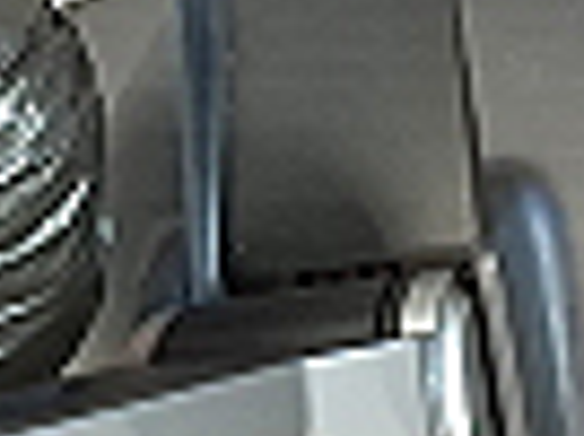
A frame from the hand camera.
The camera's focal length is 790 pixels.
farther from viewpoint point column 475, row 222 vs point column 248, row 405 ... Point column 475, row 222
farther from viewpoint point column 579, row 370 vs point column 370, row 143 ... Point column 370, row 143
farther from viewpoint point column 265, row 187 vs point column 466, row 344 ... Point column 265, row 187
